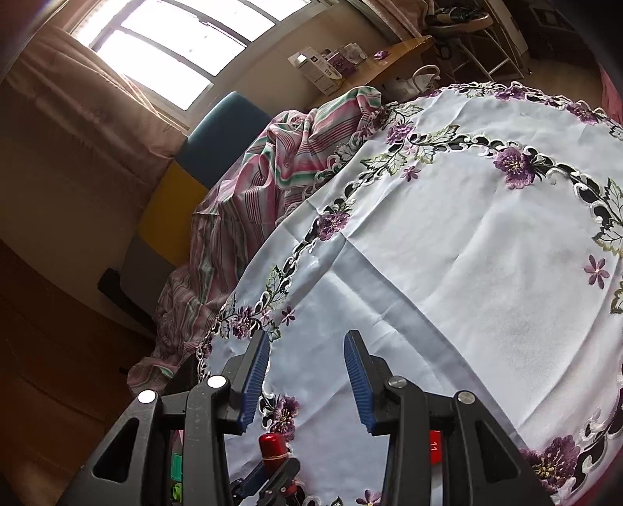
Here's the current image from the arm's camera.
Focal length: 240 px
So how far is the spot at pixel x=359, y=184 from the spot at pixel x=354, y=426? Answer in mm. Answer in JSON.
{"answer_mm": 335}
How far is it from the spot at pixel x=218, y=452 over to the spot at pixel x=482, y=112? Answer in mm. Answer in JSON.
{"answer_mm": 441}
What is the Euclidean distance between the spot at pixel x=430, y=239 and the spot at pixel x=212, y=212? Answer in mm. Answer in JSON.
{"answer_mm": 645}
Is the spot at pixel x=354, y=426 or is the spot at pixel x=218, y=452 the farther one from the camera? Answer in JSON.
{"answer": "spot at pixel x=354, y=426"}
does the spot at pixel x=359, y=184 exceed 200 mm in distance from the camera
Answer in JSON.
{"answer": true}
